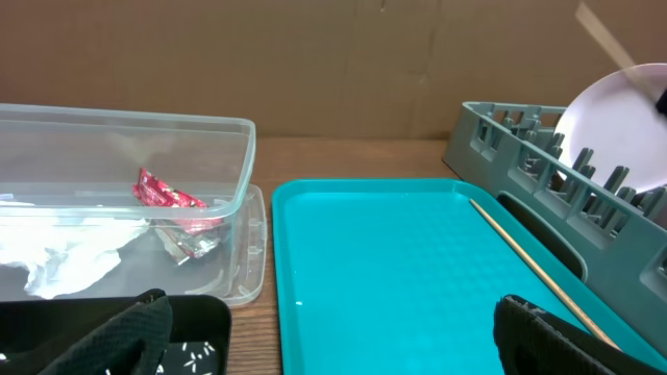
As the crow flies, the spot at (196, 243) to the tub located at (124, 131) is 20.0 centimeters.
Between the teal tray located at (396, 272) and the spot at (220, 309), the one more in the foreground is the spot at (220, 309).
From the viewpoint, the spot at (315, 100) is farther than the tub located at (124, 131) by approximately 22.6 centimeters.
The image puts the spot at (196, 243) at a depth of 25.3 centimeters.
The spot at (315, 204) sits 43.0 centimeters from the camera.
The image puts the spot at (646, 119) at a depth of 44.6 centimeters.
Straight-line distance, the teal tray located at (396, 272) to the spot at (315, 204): 13.9 centimeters.
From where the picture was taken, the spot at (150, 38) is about 49.9 centimeters away.
